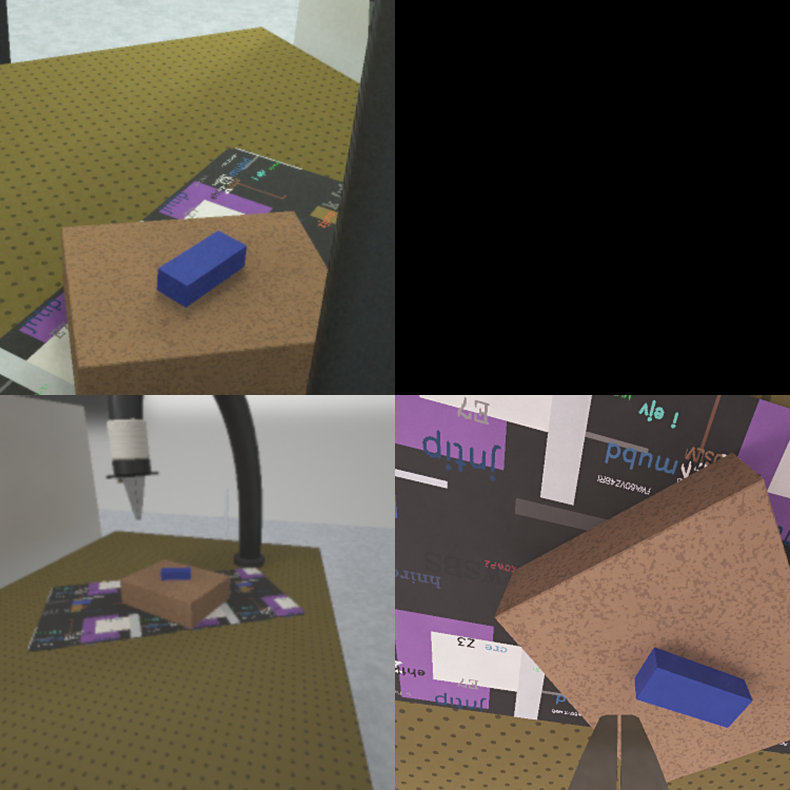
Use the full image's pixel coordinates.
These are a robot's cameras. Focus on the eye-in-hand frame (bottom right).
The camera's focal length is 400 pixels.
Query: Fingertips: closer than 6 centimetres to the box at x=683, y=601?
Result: no
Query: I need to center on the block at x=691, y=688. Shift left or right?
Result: right
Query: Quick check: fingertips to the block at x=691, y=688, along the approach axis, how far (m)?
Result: 0.097 metres
